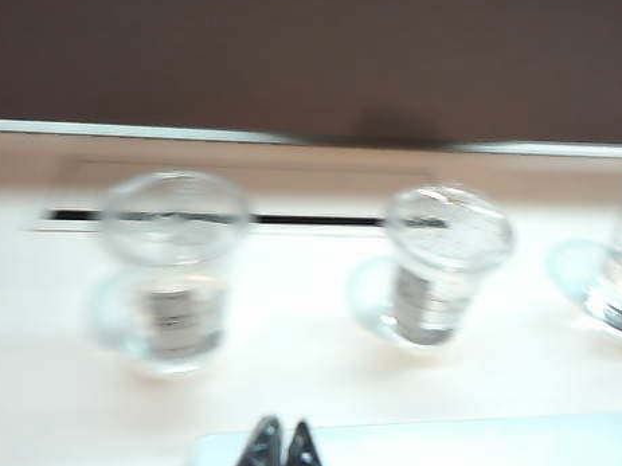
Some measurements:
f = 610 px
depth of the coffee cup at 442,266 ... 0.41 metres
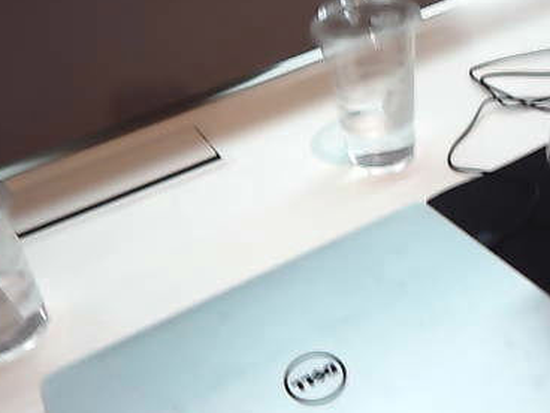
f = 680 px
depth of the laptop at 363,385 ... 0.43 metres
